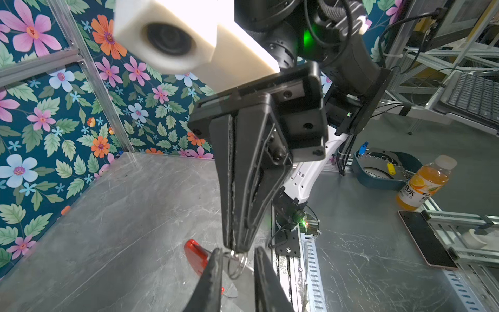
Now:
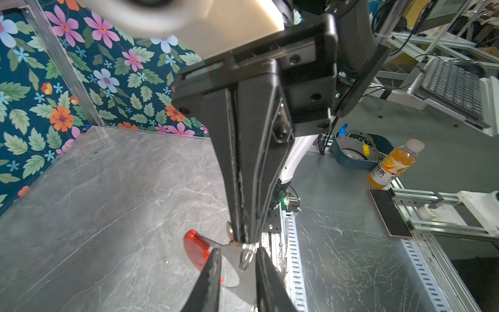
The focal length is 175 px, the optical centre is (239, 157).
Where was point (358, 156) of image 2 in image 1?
[382, 176]
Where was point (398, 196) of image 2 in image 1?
[434, 220]
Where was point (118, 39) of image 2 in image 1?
[149, 78]
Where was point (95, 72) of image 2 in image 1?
[129, 106]
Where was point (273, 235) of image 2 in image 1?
[291, 259]
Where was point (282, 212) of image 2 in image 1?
[300, 235]
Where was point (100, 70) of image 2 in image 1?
[134, 104]
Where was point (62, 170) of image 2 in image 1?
[97, 192]
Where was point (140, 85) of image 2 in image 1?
[166, 115]
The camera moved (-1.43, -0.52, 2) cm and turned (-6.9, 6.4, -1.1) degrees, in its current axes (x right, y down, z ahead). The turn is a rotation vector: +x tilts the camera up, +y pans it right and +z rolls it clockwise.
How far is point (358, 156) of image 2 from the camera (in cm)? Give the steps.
In image 1: (382, 176)
Lens distortion: small
With the camera's turn undone = (382, 176) rotated by (6.9, -6.4, 1.1) degrees = (351, 157)
Disparity in x = 351 − 358 = -7 px, too small to triangulate
Estimated depth ≈ 73.7 cm
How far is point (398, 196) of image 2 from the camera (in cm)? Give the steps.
In image 1: (434, 220)
Lens distortion: small
With the camera's turn undone = (434, 220) rotated by (6.9, -6.4, 1.1) degrees = (389, 195)
Disparity in x = 389 − 398 = -9 px, too small to triangulate
Estimated depth ≈ 64.7 cm
